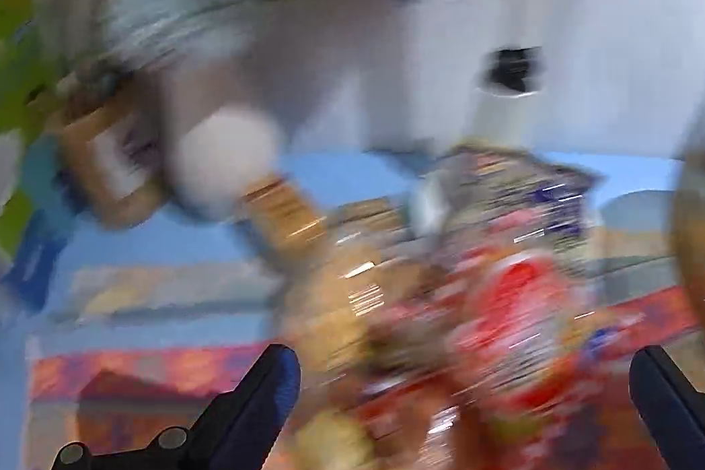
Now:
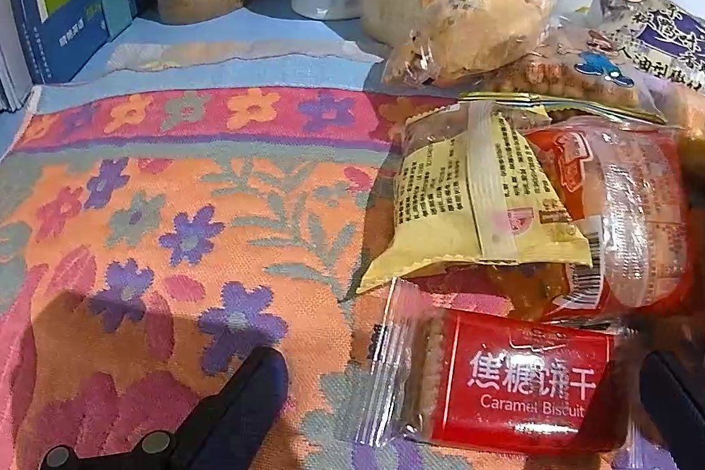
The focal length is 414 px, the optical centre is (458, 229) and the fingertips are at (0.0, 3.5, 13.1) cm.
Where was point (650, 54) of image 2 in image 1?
[502, 235]
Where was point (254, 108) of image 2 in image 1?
[196, 369]
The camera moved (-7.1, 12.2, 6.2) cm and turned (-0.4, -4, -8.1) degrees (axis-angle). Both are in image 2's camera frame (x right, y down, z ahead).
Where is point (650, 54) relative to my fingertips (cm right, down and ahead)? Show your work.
Same point in image 1: (502, 235)
Lens distortion: too large to triangulate
Estimated depth: about 21.8 cm
Right of the camera: about 11.8 cm
Down from the camera: about -10.7 cm
Offset = (right, down, depth) - fingertips = (11.8, -10.7, 21.8) - (0.0, 3.5, 13.1) = (11.8, -14.2, 8.7) cm
If I closed now, would that point be between the fingertips? no
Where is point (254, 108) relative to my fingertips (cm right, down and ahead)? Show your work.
Same point in image 1: (196, 369)
Lens distortion: too large to triangulate
Estimated depth: about 16.8 cm
Right of the camera: about -9.4 cm
Down from the camera: about -5.6 cm
Offset = (right, down, depth) - fingertips = (-9.4, -5.6, 16.8) - (0.0, 3.5, 13.1) = (-9.4, -9.1, 3.7) cm
If I closed now, would that point be between the fingertips? no
